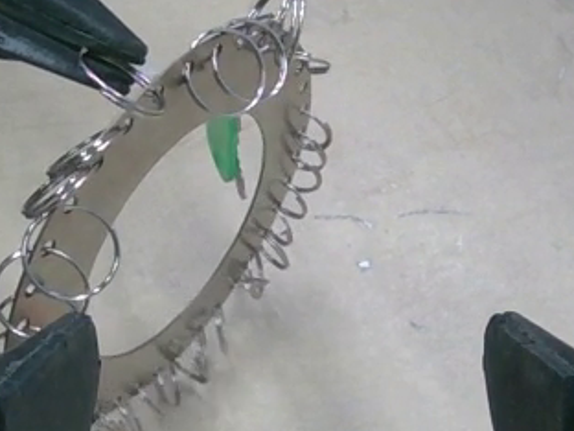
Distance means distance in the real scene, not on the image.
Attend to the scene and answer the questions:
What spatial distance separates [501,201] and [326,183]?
0.268 ft

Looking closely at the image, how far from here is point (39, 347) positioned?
0.122 metres

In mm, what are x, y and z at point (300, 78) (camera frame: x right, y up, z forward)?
(4, 39, 233)

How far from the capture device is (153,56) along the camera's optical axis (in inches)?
16.47

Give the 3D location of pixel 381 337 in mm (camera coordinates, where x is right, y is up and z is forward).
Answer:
(40, -52, 334)

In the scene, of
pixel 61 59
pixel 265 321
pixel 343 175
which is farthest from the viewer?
pixel 343 175

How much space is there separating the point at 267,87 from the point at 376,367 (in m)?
0.149

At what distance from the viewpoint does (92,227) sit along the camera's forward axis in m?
0.197

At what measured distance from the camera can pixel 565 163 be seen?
0.384 metres

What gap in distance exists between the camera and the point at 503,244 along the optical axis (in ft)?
1.179

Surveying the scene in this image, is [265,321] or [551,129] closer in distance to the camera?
[265,321]

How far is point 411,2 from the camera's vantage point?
1.448 ft

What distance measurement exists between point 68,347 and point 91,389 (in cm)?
1.8

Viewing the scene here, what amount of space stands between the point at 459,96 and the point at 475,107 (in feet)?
0.034

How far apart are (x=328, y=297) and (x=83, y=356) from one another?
0.704ft

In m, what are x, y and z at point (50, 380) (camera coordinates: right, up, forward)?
(-0.035, -0.024, 0.118)

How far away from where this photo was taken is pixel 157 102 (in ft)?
0.636

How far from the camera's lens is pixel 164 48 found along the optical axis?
0.422 m

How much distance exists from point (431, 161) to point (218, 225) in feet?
0.350

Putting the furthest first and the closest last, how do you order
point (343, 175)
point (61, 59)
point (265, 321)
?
point (343, 175) → point (265, 321) → point (61, 59)

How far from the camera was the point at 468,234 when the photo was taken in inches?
14.24

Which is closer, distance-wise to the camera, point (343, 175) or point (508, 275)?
point (508, 275)
